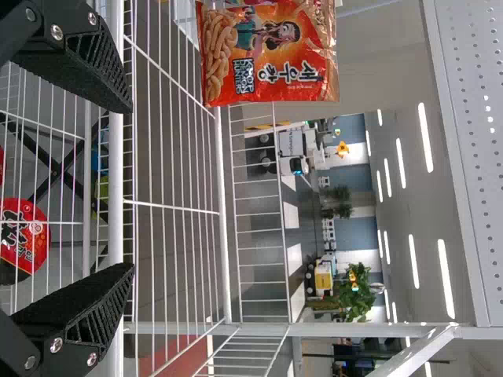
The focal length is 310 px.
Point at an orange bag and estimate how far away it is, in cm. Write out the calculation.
Position in the image: (271, 50)
Edges: (201, 53), (334, 48)
Apparent size = √((334 − 201)² + (53 − 48)²) = 133 px
Real size ≈ 20.3 cm
Depth = focal length × real size ÷ apparent size = 310 × 20.3 ÷ 133 = 47.3 cm
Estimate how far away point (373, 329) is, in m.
0.42
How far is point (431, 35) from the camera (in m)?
0.46
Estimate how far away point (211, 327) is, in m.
0.47
